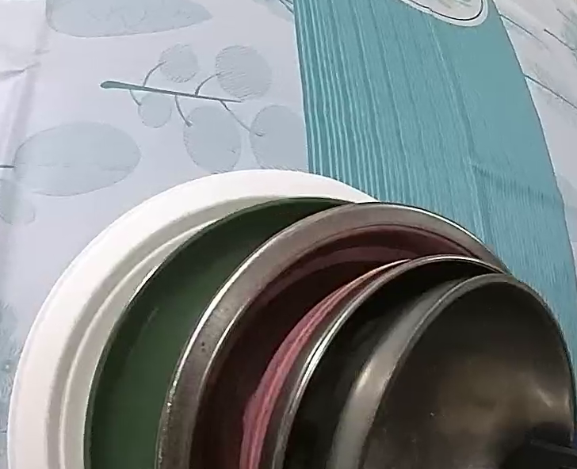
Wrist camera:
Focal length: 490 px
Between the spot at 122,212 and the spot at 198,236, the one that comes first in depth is the spot at 198,236.
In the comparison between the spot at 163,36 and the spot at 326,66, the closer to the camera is the spot at 163,36.
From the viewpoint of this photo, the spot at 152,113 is two hundred fourteen millimetres away.
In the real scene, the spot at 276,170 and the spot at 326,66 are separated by one hundred two millimetres, point to point.
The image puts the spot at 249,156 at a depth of two hundred twenty-eight millimetres.
